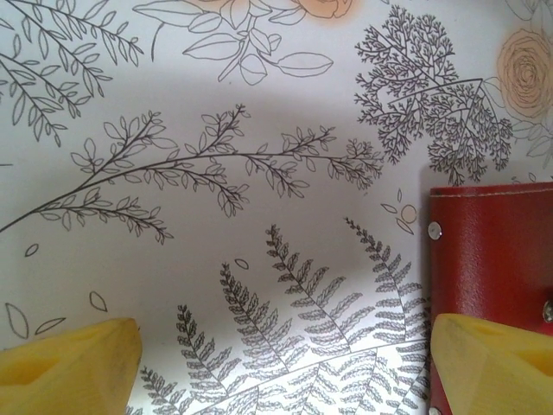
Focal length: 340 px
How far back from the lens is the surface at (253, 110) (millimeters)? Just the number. 109
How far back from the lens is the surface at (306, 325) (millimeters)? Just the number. 118
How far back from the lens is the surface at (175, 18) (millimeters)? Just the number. 100
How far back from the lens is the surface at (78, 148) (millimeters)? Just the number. 93
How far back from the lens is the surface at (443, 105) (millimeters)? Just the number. 135
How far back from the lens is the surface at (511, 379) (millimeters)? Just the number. 63
